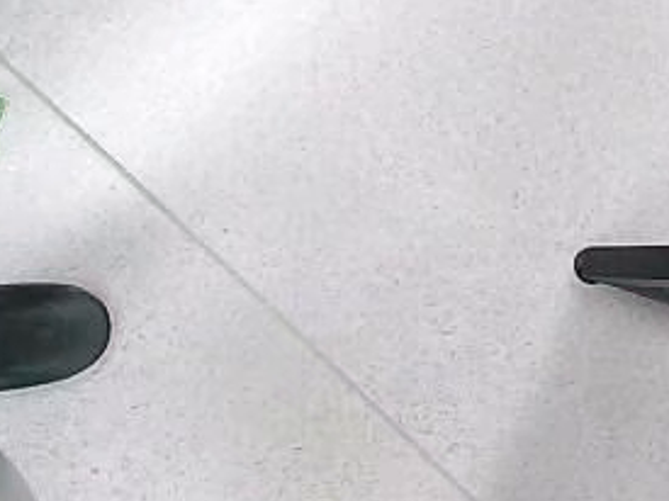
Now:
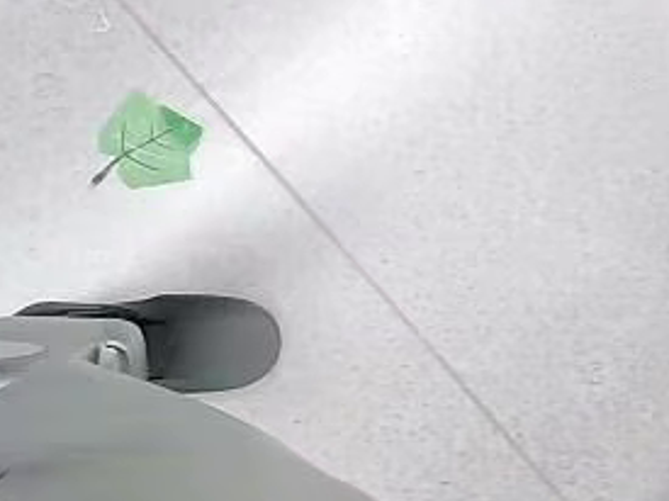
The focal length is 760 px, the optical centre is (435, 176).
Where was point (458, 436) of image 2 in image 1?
[312, 401]
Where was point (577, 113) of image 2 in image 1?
[419, 66]
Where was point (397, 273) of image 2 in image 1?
[238, 242]
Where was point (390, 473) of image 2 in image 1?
[241, 446]
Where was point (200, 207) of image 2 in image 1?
[6, 188]
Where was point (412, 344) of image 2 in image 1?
[258, 313]
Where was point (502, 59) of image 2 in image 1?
[339, 13]
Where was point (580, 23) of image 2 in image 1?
out of view
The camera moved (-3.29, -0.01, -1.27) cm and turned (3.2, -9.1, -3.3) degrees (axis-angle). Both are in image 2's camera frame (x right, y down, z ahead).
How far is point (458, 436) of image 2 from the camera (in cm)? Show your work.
Match in image 1: (312, 401)
Lens distortion: small
Corrected for the turn = (312, 401) rotated by (-3.2, 9.1, 3.3) degrees = (419, 440)
Shift in x = 419 - 458 = -39 px
Pixels from centre = 419 - 435 = -16 px
Depth = (focal length * move right - pixels from centre * move ahead) / shift = (760 * (-3.29) - (-16) * (-1.27)) / (-39) = (-2500.4 - 20.32) / (-39) = -2520.72 / (-39) = 64.6 cm
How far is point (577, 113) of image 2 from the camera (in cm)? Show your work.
Match in image 1: (419, 66)
Lens distortion: small
Corrected for the turn = (419, 66) rotated by (-3.2, 9.1, 3.3) degrees = (545, 111)
Shift in x = 545 - 577 = -32 px
Pixels from centre = 545 - 435 = 110 px
Depth = (focal length * move right - pixels from centre * move ahead) / shift = (760 * (-3.29) - 110 * (-1.27)) / (-32) = (-2500.4 - (-139.7)) / (-32) = -2360.7 / (-32) = 73.8 cm
